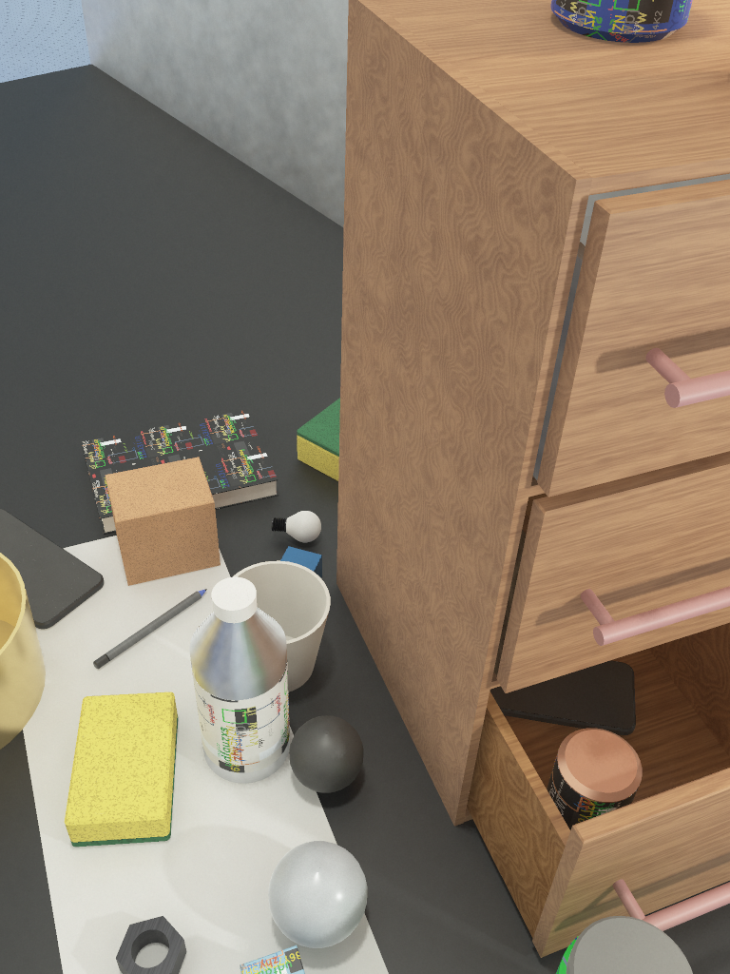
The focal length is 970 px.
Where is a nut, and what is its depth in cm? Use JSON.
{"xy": [148, 936], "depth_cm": 65.0}
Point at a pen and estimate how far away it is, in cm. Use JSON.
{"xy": [147, 629], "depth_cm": 84.9}
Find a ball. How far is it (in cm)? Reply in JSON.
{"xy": [317, 894], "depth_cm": 62.2}
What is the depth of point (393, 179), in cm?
56.2
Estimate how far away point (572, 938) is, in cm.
64.9
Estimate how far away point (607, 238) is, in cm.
39.7
